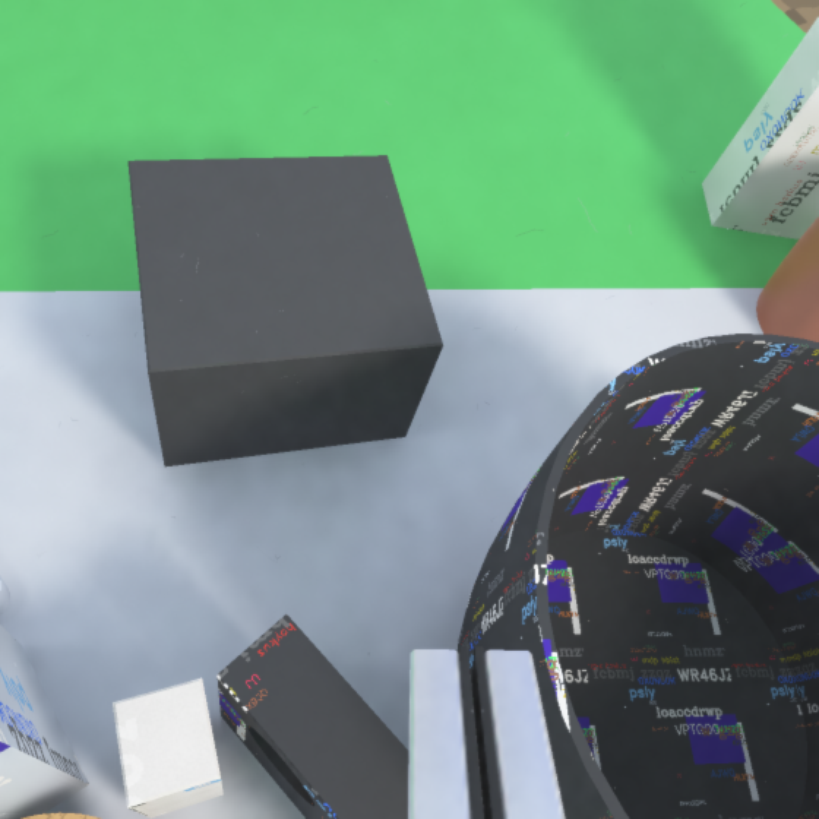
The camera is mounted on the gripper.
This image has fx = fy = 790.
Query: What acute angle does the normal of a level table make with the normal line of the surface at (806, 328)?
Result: About 85°.
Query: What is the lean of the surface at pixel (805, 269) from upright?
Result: About 3°.
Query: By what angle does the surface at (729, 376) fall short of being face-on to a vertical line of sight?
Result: About 89°.
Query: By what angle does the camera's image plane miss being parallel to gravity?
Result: About 59°.
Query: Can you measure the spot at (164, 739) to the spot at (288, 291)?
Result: About 15 cm.
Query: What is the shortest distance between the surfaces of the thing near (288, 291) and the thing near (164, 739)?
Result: About 10 cm.
